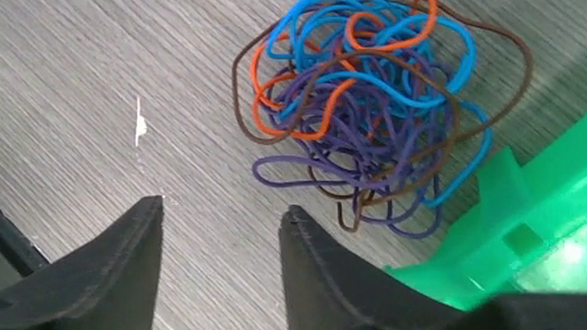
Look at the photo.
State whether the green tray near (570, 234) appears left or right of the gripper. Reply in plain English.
Measured against the claw, the green tray near (570, 234) lies right.
